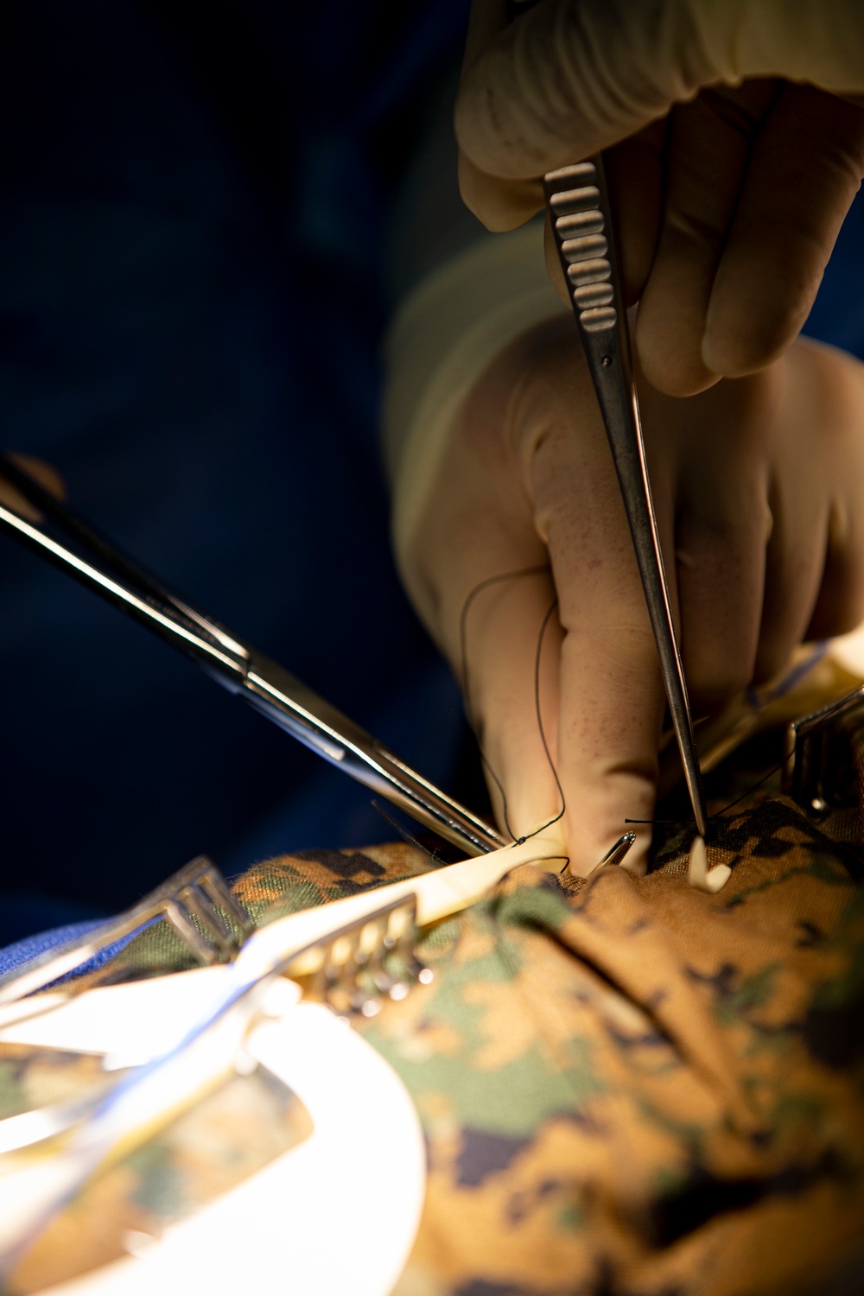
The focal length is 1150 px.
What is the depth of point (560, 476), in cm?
25.5
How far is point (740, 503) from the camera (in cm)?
26.0
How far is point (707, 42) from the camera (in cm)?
18.5
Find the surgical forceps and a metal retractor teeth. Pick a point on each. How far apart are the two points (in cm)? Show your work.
Surgical forceps: at (620, 415), depth ≈ 19.6 cm
Metal retractor teeth: at (367, 962), depth ≈ 18.5 cm
Difference in the image plane ≈ 10.0 cm
Depth difference = 19.6 − 18.5 = 1.1 cm
Distance = √(difference in the image plane² + depth difference²) = √(10.0² + 1.1²) = 10.1 cm
